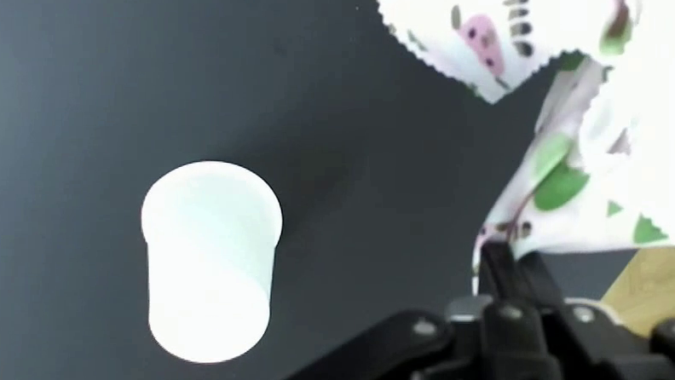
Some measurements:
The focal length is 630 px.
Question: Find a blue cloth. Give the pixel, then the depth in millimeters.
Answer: I don't see any blue cloth in this image.

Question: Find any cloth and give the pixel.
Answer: 668,138

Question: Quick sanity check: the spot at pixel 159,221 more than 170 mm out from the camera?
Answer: Yes.

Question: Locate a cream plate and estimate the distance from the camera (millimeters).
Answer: There isn't a cream plate in this view.

